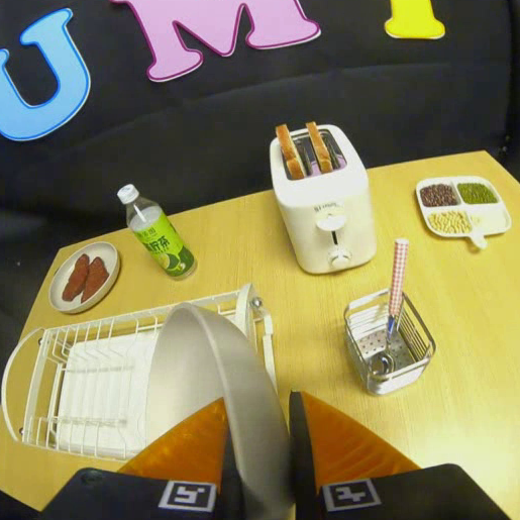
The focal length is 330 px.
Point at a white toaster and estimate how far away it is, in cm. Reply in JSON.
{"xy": [324, 199], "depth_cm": 38.3}
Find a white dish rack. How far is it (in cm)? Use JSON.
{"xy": [86, 394], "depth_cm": 43.5}
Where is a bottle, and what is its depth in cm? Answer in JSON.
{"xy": [144, 217], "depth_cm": 46.9}
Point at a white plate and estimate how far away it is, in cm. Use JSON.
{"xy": [99, 249], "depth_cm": 69.0}
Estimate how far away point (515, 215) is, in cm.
46.1
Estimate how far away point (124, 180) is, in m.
0.69
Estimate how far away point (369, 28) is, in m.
0.48
